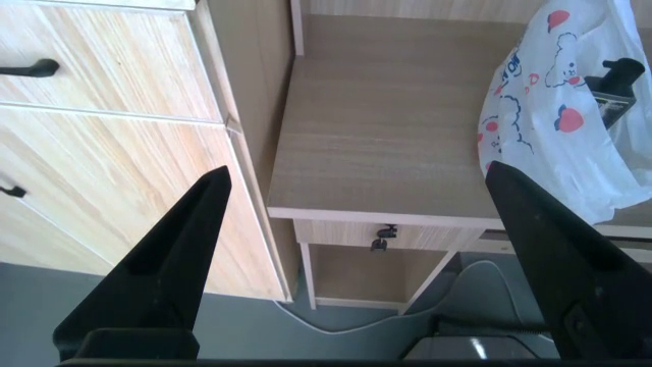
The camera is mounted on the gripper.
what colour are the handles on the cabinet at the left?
the handles on the left cabinet are black.
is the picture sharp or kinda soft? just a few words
a bit soft and grainy
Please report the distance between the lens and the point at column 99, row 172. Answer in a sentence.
From the viewpoint of this photo, the point at column 99, row 172 is 0.501 m away.
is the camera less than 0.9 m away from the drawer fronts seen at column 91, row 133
yes
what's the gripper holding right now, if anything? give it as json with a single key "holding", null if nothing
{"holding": null}
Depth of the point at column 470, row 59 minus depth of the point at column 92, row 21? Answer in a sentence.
From the camera, the point at column 470, row 59 is more distant than the point at column 92, row 21 by 0.346 m.
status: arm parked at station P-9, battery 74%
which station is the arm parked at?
the arm is parked at station P-9.
